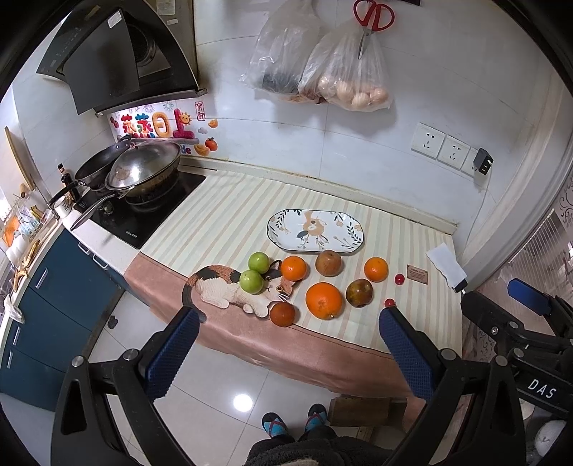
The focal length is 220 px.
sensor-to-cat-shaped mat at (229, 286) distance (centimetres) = 52.6
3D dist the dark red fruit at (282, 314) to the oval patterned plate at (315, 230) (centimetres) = 29.0
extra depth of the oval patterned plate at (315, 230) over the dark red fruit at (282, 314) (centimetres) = 20.2
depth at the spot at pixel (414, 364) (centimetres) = 6.9
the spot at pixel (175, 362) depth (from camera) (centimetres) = 8.1
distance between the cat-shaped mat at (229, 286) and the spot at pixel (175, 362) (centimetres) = 45.8
